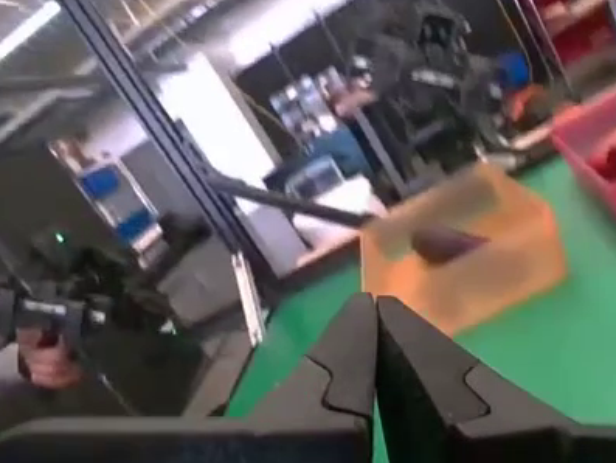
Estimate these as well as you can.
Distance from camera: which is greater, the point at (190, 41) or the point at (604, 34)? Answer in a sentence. Of the two, the point at (190, 41) and the point at (604, 34), the farther is the point at (190, 41).
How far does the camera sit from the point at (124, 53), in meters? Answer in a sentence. The point at (124, 53) sits 0.74 m from the camera.
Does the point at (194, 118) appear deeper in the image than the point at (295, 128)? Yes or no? yes
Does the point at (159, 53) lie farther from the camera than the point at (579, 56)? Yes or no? yes
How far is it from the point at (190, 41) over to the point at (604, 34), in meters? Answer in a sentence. The segment joining the point at (190, 41) and the point at (604, 34) has a length of 3.13 m.
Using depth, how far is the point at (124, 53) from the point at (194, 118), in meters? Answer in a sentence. Taking depth into account, the point at (124, 53) and the point at (194, 118) are 3.49 m apart.
